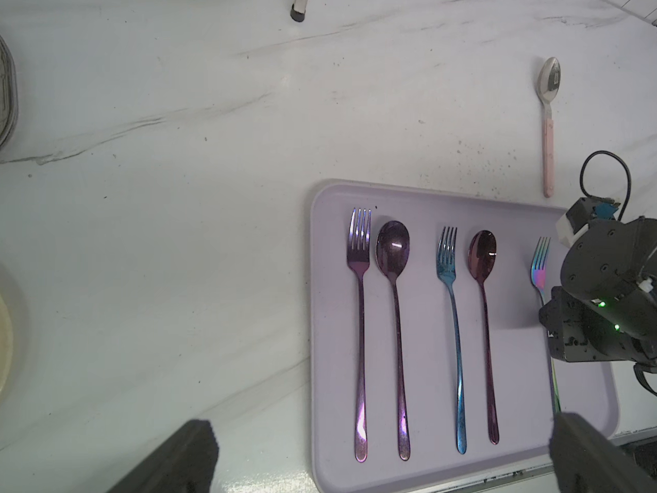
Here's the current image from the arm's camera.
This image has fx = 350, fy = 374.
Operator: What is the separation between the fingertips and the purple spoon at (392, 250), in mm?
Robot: 256 mm
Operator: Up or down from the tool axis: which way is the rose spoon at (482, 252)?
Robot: Down
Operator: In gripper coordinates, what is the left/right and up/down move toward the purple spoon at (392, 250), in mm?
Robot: Right 31 mm, down 83 mm
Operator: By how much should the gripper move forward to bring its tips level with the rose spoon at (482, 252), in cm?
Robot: 27.6 cm
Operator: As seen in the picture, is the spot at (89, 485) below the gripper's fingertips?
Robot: Yes
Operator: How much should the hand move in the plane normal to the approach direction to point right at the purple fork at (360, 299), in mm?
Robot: Left 1 mm, down 119 mm
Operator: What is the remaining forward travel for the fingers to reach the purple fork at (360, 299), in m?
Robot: 0.212 m
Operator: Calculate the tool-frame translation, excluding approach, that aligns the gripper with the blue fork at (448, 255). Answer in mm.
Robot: Right 97 mm, down 109 mm
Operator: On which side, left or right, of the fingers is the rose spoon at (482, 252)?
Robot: Right
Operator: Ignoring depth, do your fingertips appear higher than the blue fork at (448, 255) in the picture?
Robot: No
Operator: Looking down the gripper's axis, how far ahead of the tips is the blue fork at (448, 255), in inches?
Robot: 10.8 in
